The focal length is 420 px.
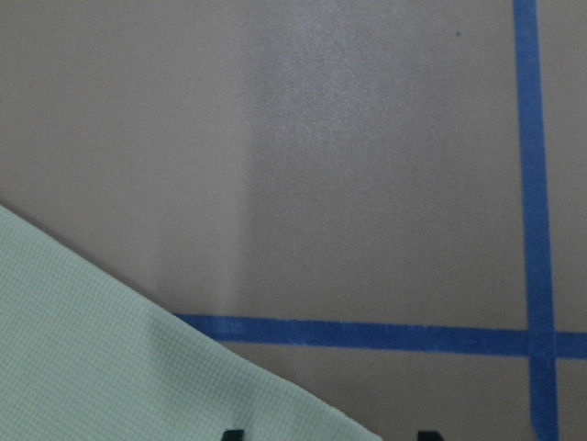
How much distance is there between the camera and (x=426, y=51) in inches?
7.22

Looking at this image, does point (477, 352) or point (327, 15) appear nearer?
point (477, 352)

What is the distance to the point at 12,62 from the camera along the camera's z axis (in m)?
0.196

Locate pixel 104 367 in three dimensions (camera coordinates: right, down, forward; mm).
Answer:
(-75, 59, 167)

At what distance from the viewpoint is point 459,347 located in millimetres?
161

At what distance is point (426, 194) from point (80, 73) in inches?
6.40

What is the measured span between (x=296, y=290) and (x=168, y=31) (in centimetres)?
13.0

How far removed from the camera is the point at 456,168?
173mm

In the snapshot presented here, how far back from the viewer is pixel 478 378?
0.522 feet

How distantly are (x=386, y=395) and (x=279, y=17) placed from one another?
0.542ft

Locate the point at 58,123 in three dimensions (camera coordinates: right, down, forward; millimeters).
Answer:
(-105, -42, 188)

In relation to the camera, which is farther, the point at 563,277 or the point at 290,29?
the point at 290,29

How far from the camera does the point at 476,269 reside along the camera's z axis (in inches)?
6.54

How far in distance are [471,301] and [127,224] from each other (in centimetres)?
14.2

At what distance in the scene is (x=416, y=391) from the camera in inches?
6.28

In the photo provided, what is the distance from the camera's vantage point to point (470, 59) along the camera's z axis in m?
0.181

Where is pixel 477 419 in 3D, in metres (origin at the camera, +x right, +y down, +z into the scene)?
(0.068, 0.074, 0.157)

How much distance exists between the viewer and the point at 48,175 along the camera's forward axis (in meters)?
0.184

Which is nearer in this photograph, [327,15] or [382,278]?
[382,278]

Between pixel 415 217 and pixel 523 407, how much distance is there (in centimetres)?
8.0

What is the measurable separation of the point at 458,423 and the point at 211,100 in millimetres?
163
